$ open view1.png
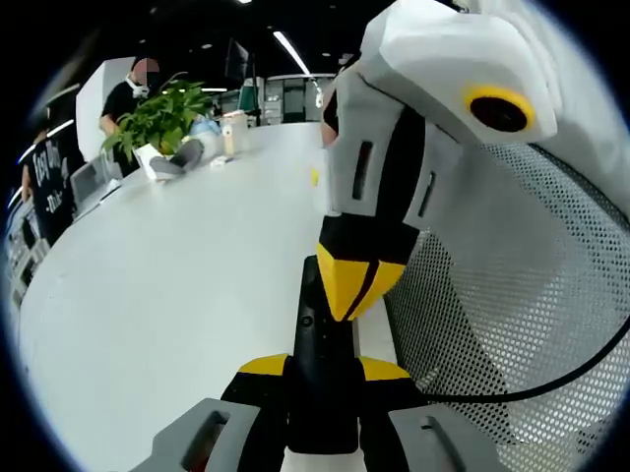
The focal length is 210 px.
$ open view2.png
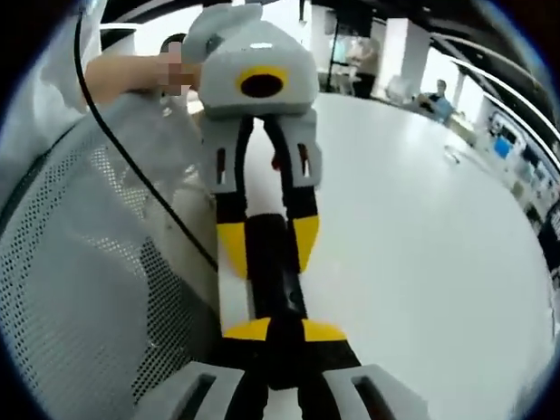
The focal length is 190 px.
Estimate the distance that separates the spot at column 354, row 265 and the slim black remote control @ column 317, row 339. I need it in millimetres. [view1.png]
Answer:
It comes to 50 millimetres.
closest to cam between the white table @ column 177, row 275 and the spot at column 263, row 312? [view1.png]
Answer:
Going with the spot at column 263, row 312.
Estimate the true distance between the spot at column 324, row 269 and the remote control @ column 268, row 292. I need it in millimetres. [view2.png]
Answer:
The distance is about 59 millimetres.
